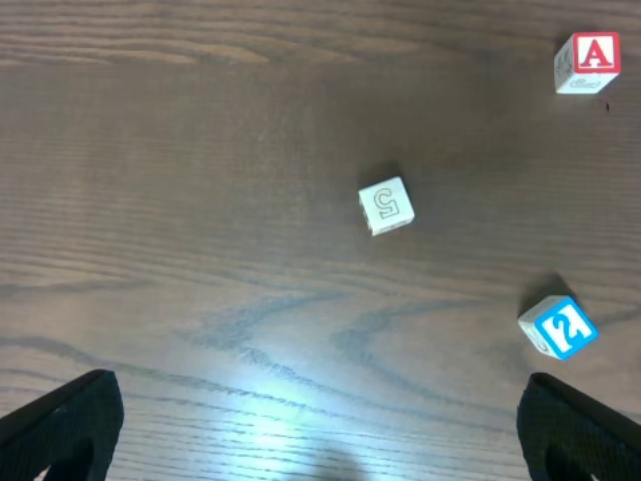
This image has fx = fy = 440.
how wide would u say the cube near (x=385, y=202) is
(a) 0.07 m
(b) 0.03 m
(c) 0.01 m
(b)
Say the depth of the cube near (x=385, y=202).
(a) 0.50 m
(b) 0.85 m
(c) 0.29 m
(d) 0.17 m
(c)
